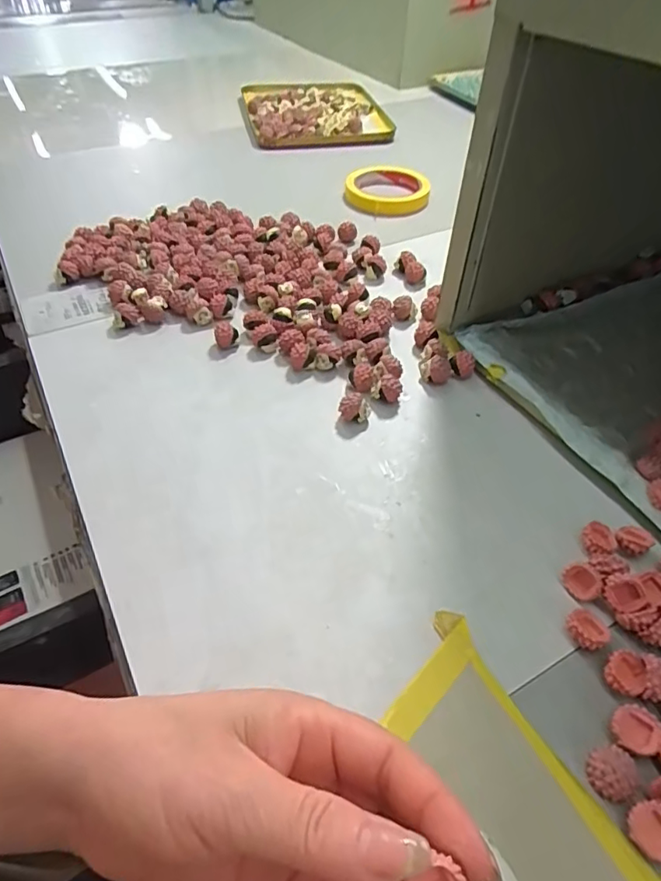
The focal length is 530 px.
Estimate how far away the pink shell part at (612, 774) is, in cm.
22.6
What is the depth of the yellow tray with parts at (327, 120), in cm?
81.4
